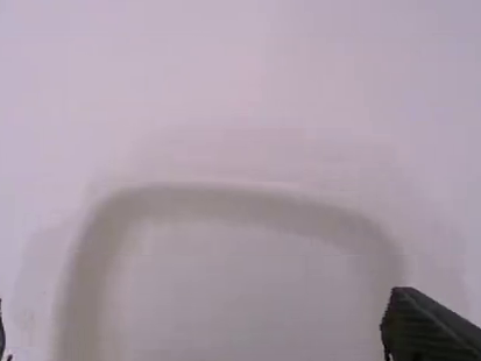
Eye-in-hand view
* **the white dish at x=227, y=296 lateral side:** right
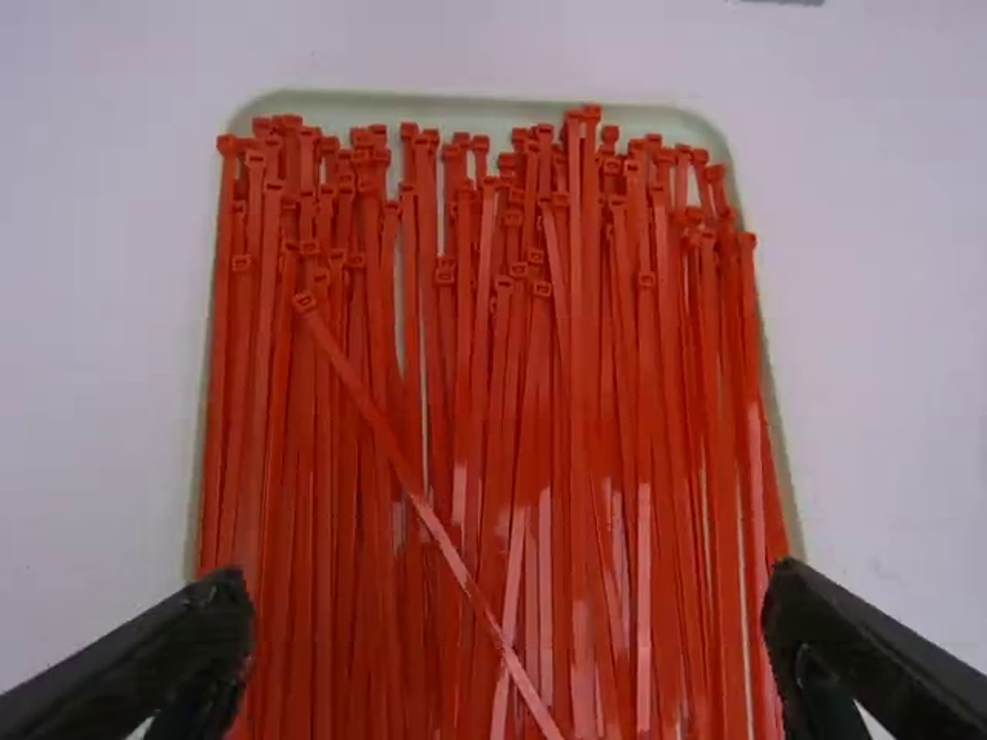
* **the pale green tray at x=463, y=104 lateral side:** left
